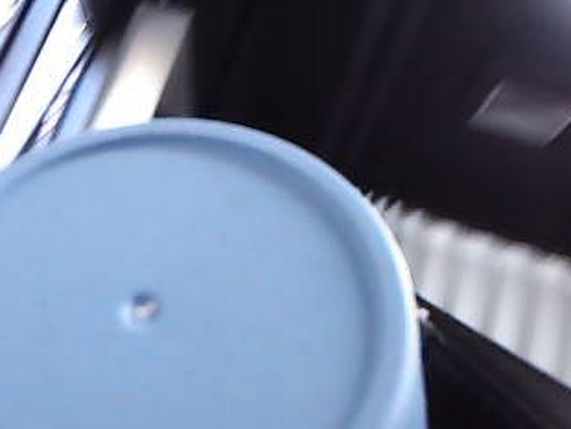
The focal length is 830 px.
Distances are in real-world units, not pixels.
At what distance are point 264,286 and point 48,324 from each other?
2.4 cm

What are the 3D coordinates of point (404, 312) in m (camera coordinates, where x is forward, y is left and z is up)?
(0.091, -0.012, -0.010)

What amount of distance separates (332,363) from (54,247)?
0.03 m

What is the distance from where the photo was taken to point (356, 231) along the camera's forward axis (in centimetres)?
9.8

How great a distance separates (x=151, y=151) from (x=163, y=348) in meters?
0.03

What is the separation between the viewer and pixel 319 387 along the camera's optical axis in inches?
3.44

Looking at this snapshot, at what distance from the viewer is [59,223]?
9.8 cm

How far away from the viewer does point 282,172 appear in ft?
0.34

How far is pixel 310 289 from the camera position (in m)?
0.10

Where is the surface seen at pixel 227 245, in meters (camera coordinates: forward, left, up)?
(0.098, 0.007, -0.004)

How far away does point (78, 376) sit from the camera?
0.284 feet

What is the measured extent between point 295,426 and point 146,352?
0.056ft

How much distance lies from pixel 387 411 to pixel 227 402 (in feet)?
0.05

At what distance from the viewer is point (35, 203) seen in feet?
0.33

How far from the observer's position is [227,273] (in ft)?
0.31

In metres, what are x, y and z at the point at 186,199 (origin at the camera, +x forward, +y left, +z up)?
(0.101, 0.012, 0.002)

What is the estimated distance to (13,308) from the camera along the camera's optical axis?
91 millimetres
